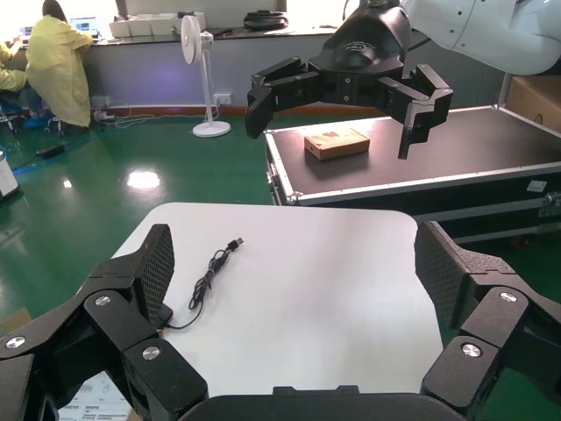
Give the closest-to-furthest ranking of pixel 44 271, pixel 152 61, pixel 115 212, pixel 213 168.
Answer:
pixel 44 271 < pixel 115 212 < pixel 213 168 < pixel 152 61

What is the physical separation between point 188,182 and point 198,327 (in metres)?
2.151

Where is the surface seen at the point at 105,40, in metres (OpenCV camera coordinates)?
(-1.663, -1.613, 3.571)

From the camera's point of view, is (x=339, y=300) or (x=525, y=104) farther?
(x=525, y=104)

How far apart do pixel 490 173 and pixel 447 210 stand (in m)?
0.210

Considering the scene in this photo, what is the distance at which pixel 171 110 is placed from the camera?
3765 millimetres

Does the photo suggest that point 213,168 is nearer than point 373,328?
No

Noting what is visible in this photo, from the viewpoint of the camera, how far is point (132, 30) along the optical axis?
351.4 centimetres

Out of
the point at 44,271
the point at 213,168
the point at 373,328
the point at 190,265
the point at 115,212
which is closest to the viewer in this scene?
the point at 373,328

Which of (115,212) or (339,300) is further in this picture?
(115,212)

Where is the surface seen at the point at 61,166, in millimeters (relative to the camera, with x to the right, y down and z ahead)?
(-1641, -332, 2802)

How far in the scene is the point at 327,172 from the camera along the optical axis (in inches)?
59.65

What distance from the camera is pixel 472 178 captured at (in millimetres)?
1482

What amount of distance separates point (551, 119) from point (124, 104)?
349.4cm

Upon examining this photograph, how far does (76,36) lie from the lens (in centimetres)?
327.5

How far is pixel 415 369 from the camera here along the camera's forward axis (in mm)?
500

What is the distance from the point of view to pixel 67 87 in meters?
3.266

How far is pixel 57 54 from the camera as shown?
316.6 centimetres

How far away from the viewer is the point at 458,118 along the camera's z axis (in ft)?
6.681

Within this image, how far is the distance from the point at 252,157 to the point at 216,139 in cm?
46.5

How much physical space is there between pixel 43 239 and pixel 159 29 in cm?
232.6

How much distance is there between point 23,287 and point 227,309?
1616 millimetres

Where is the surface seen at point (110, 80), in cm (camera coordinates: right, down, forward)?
(-164.0, -125.9, 363.5)
